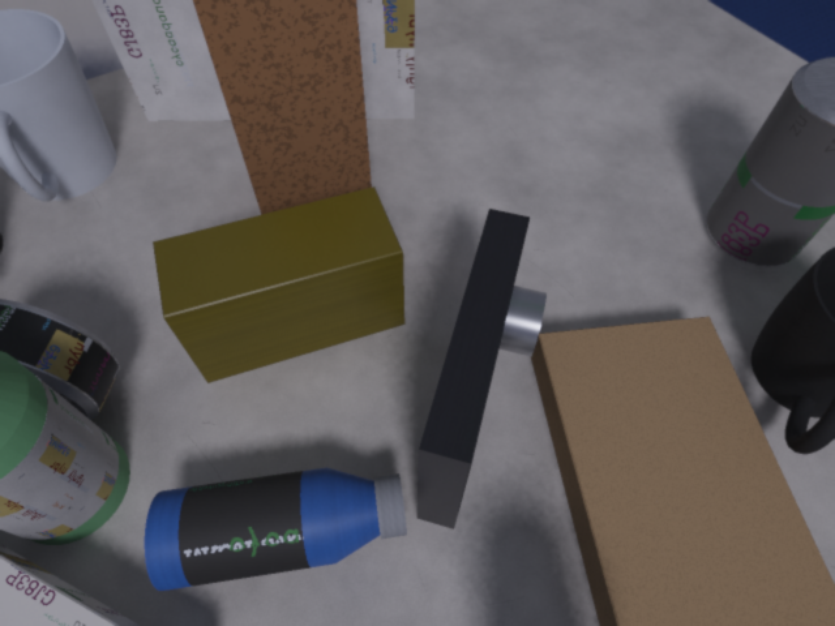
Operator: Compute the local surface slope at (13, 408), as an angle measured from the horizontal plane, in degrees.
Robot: 59
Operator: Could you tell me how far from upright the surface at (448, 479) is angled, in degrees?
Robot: 0
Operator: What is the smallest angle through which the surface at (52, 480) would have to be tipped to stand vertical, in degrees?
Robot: 0
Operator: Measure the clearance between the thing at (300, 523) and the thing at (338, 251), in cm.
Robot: 7.1
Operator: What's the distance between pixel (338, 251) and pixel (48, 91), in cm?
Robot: 22.9
